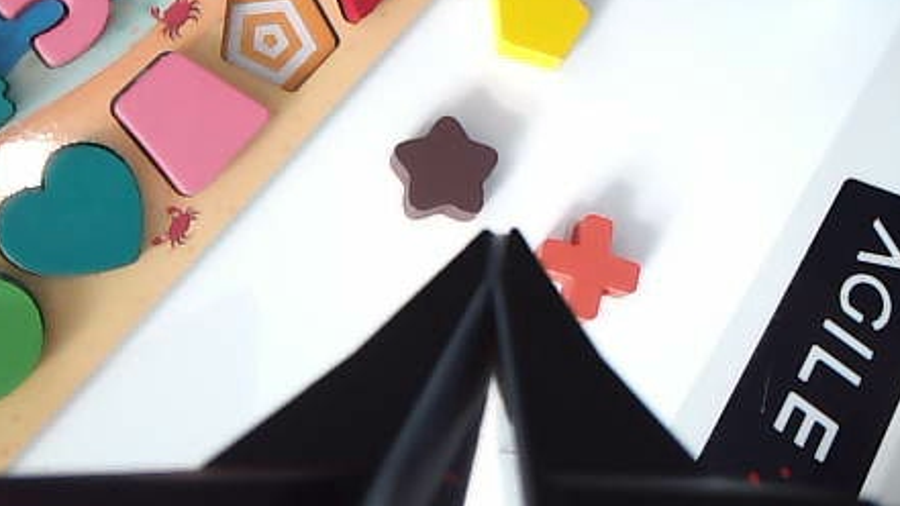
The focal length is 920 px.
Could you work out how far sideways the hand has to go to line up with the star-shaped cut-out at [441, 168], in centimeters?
Left by 3.3 centimeters.
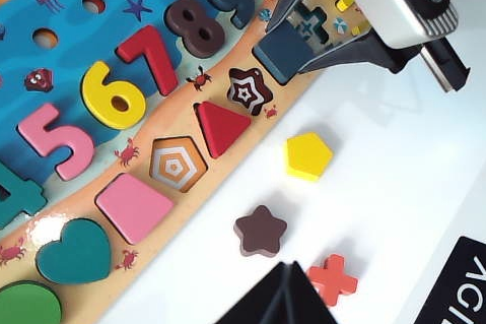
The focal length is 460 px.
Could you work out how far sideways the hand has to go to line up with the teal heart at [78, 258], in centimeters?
Left by 12.4 centimeters.
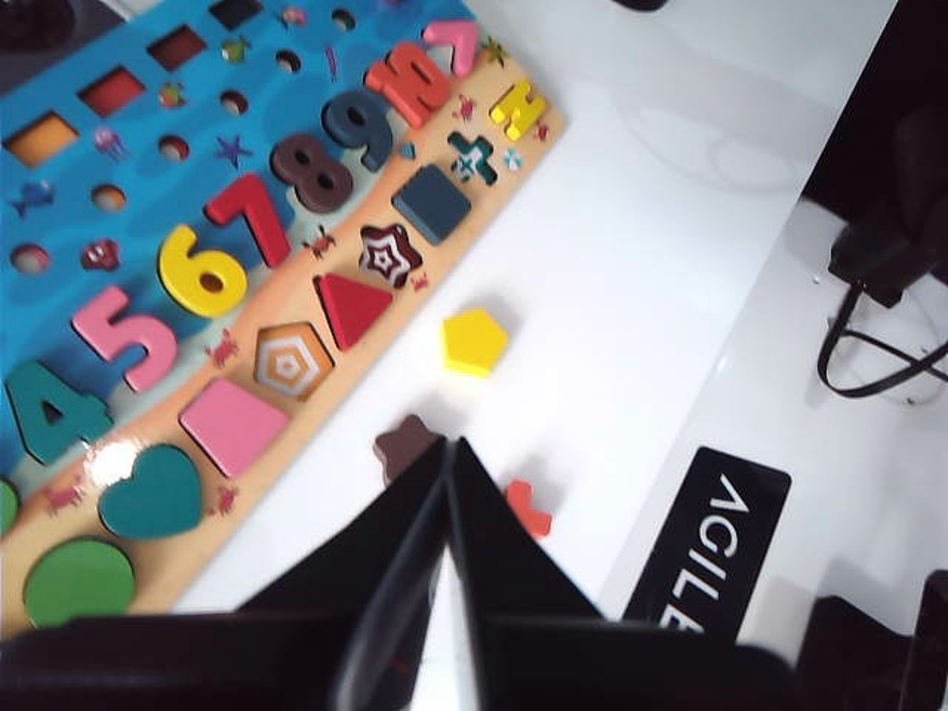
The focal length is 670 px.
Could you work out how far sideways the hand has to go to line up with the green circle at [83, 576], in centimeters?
Left by 14.2 centimeters.
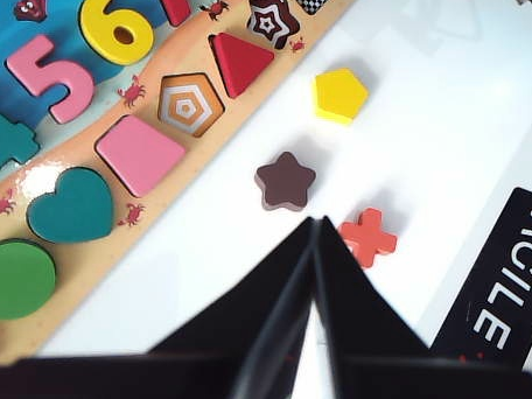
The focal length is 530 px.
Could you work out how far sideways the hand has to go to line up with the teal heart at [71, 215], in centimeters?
Left by 12.6 centimeters.
